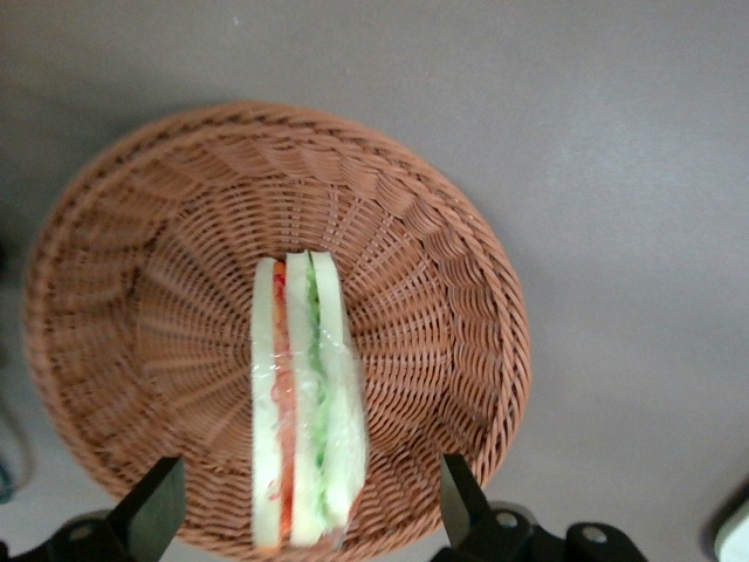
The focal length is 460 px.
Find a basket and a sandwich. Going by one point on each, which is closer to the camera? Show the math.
Basket: pixel (153, 293), depth ~ 29.8 cm
Sandwich: pixel (303, 403), depth ~ 22.2 cm
Comparison: 22.2 < 29.8
Answer: sandwich
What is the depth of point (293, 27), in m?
0.26
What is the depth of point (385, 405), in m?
0.30
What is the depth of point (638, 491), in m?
0.34
